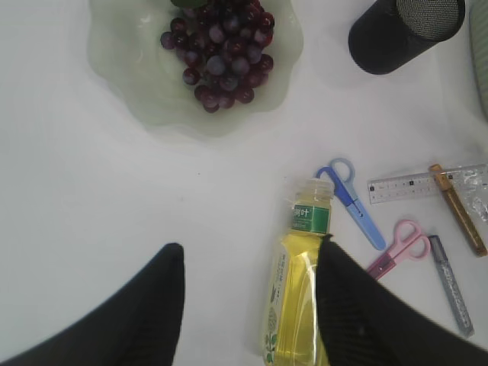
### Would you say the bottle is left or right of the gripper?
A) right B) left
A

### to reach the pale wavy plate seen at (142, 72) do the jaws go right?
A) Yes B) No
B

### The grape seen at (166, 37) closer than 20 cm to the fingertips?
A) Yes B) No
B

### As seen by the hand camera, should the hand move up or down to line up on the bottle?
A) up B) down
B

